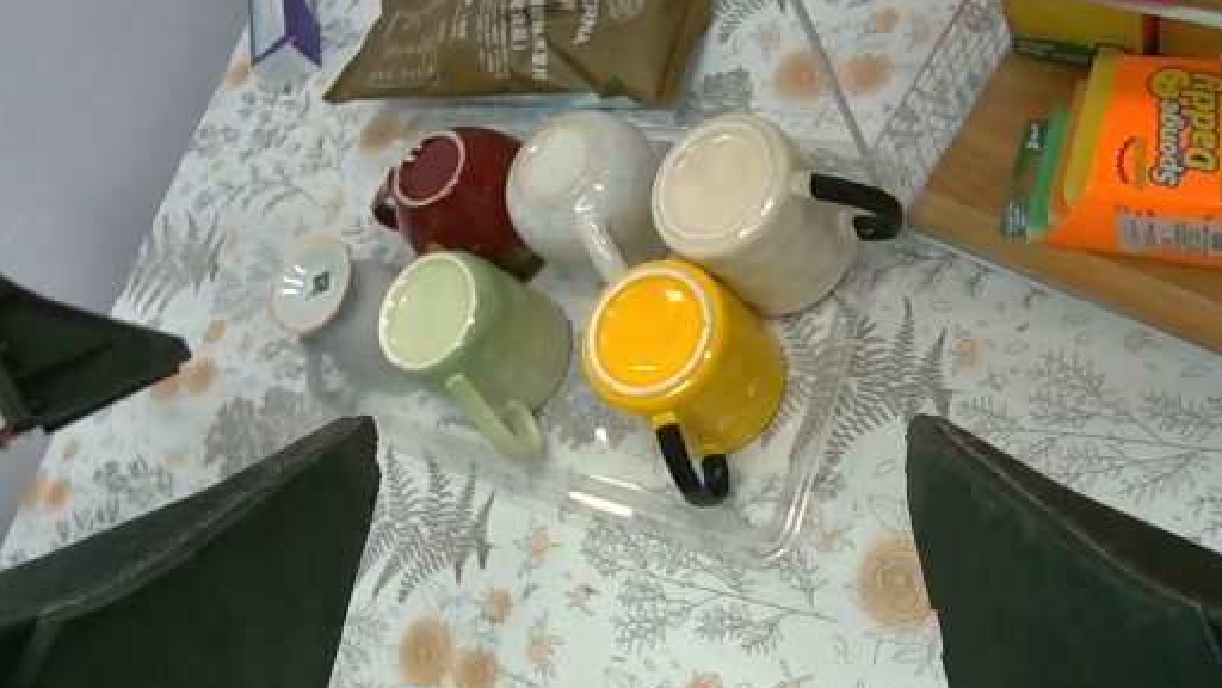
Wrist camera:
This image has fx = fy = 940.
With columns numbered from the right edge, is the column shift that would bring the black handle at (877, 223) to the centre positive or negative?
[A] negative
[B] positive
[B] positive
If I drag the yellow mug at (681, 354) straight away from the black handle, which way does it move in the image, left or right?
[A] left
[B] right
[A] left
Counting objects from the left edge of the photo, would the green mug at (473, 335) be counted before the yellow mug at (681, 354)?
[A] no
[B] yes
[B] yes
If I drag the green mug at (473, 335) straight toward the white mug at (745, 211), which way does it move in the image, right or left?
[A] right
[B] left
[A] right
